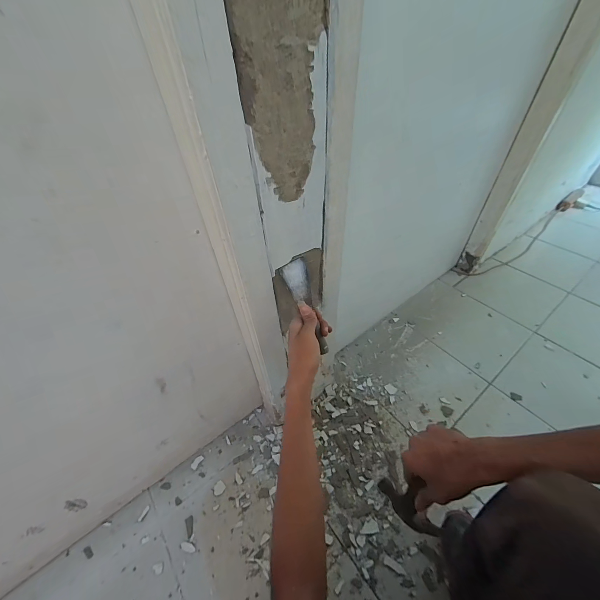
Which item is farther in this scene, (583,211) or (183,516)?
(583,211)

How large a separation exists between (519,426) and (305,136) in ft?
2.959

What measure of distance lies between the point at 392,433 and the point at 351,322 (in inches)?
12.75

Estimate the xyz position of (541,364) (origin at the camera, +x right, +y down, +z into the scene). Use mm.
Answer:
(755, 203, 859)

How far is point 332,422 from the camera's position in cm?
76.1

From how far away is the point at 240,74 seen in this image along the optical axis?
248 millimetres

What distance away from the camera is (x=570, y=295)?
107.4 cm

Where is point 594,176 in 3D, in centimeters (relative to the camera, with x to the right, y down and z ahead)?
(179.1, -75.2, 166.7)

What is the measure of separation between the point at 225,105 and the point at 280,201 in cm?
11.9

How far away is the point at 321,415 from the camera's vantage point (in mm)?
772

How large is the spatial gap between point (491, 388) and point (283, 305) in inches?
28.99

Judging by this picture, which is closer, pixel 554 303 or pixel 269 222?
pixel 269 222

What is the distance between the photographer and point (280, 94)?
277 millimetres

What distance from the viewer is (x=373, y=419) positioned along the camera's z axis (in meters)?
0.766

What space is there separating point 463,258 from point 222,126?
3.857 feet

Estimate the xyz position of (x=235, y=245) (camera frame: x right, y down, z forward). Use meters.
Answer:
(-0.081, -0.068, 0.346)

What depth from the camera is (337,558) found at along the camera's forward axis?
57.7 cm

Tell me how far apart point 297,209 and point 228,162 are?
11.5 centimetres

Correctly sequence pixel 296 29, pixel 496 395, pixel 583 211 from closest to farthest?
pixel 296 29 < pixel 496 395 < pixel 583 211

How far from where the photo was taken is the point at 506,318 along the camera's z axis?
1.001 meters

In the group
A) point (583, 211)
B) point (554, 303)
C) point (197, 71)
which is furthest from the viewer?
point (583, 211)

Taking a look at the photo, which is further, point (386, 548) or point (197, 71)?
point (386, 548)

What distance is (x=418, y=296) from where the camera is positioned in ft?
3.549
